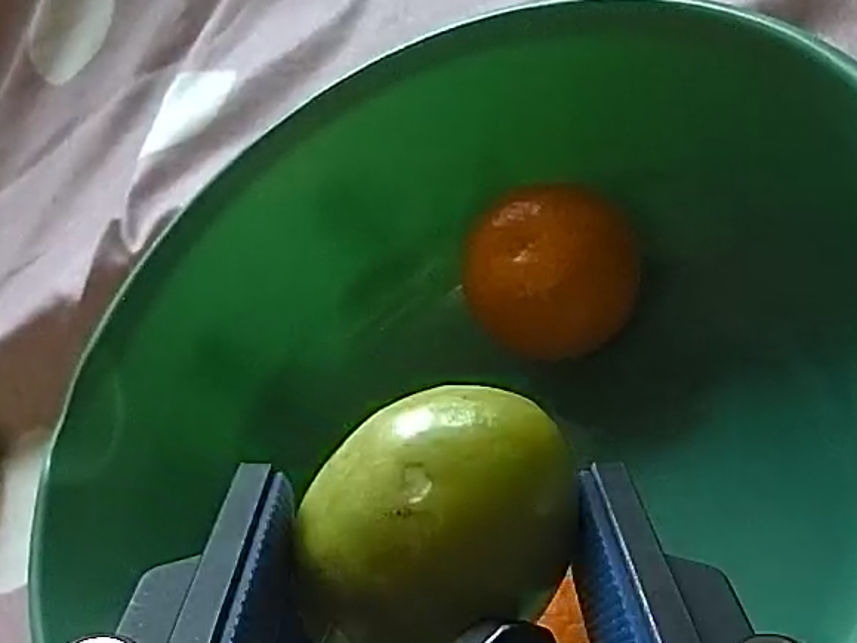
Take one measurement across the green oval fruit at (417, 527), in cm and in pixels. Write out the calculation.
Actual size ≈ 3.7 cm
Edge pixels: (301, 584), (570, 453)
Size in the image = √((570 − 301)² + (584 − 453)²) = 299 px
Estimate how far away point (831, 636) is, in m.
0.166
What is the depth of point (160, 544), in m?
0.219
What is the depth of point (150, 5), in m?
0.477
